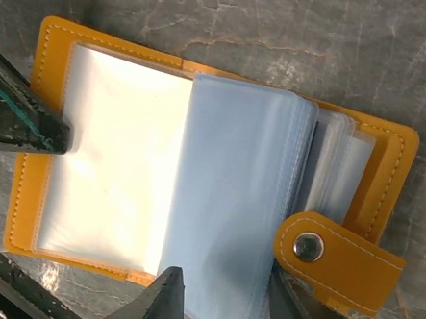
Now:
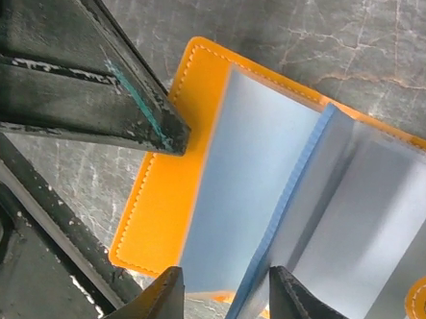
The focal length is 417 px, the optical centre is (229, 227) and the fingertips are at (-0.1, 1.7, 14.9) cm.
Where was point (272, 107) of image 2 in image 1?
[143, 82]
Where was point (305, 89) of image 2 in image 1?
[172, 59]
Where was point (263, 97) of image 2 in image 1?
[131, 73]
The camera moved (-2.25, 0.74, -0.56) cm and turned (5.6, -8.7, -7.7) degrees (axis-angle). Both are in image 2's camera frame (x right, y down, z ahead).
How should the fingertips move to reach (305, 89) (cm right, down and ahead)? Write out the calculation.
Match in image 1: (172, 59)
Lens distortion: small
Without the rotation = (172, 59) rotated by (-5.6, 8.7, 7.7) degrees = (256, 104)
Parallax in x = 256 − 305 = -49 px
Pixels from centre = 256 − 229 = 27 px
Depth = (focal length × move right − pixels from centre × move ahead) / parallax = (417 × (-2.25) − 27 × (-0.56)) / (-49) = (-938.25 − (-15.12)) / (-49) = -923.13 / (-49) = 18.8 cm
Right of the camera = (x − centre x) × depth / focal length = (305 − 229) × 18.8 / 417 = 3.4 cm
Down from the camera = (y − centre y) × depth / focal length = (89 − 227) × 18.8 / 417 = -6.2 cm
From the fingertips = (right, down, depth) − fingertips = (3.4, -6.2, 18.8) − (-0.1, 1.7, 14.9) = (3.5, -7.9, 3.9) cm
Between the fingers? no
